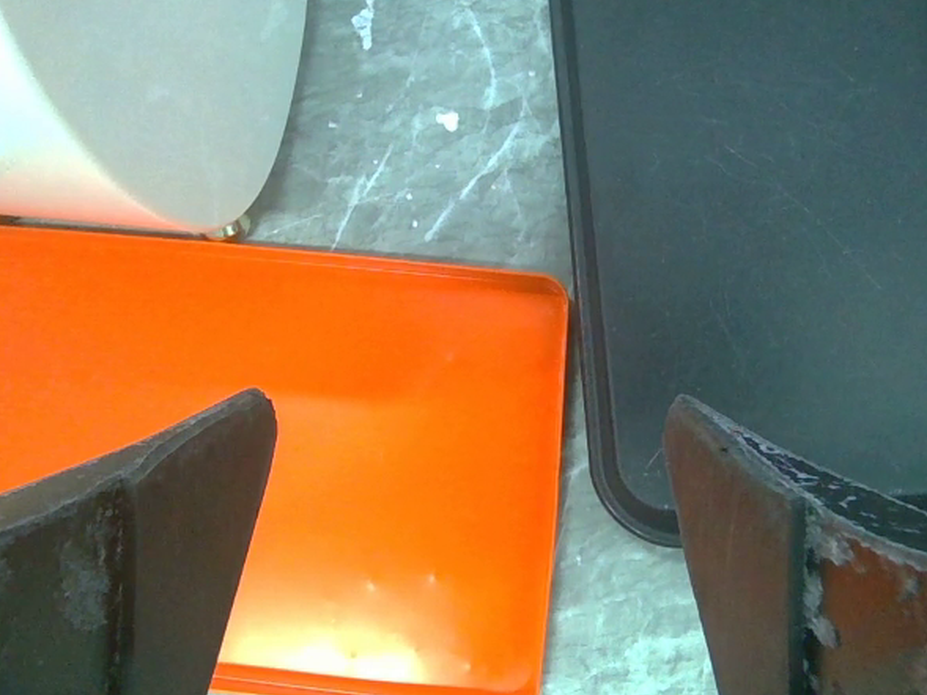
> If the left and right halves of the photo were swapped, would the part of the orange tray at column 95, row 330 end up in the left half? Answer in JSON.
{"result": "no"}
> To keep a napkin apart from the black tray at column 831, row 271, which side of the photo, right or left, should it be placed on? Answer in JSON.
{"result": "left"}
